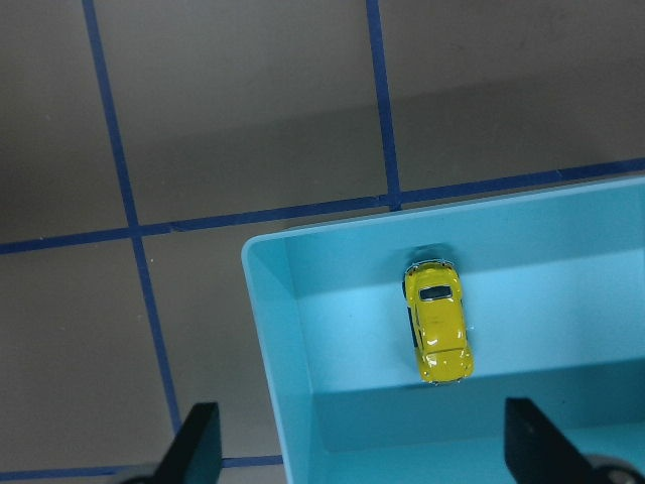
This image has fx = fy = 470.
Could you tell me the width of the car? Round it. 4 cm
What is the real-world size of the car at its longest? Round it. 11 cm
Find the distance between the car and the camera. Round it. 39 cm
